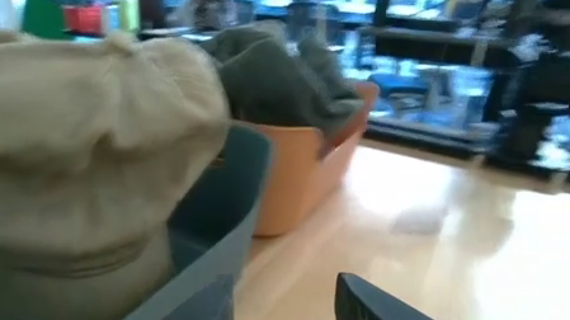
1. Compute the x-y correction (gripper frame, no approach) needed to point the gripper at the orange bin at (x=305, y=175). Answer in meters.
right 0.053, then down 0.036
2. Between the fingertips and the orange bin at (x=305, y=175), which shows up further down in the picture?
The fingertips
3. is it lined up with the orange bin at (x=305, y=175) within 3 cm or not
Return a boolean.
False
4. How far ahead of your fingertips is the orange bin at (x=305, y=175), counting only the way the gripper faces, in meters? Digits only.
0.282
